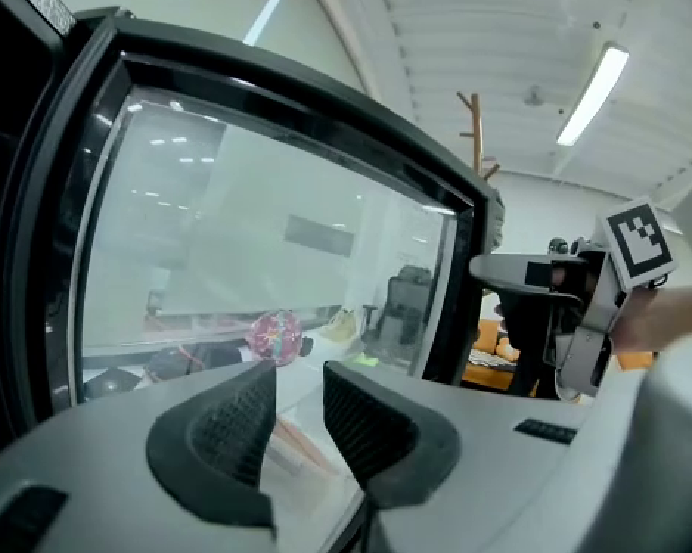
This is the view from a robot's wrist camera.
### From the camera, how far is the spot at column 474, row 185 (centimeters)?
Roughly 19.8 cm

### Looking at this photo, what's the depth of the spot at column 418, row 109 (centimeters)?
Roughly 217.2 cm

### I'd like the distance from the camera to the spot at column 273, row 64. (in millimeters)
Roughly 103 mm

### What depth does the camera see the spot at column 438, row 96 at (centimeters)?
Roughly 189.6 cm

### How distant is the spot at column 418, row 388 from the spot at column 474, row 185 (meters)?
Roughly 0.198 m

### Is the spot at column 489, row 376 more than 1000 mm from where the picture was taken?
Yes

